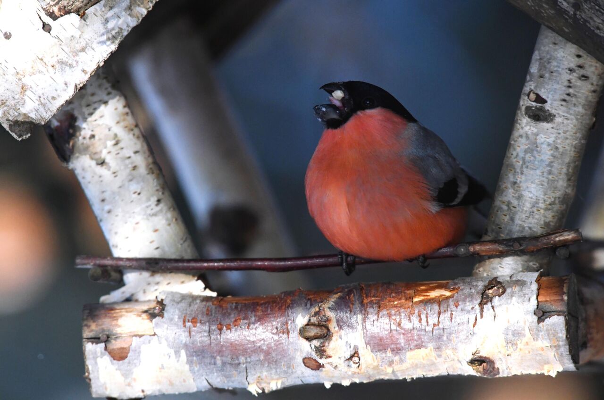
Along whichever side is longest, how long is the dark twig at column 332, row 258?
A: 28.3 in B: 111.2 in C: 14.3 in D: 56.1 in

C

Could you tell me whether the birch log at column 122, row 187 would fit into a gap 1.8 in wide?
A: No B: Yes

A

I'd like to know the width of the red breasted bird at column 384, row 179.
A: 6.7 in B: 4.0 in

B

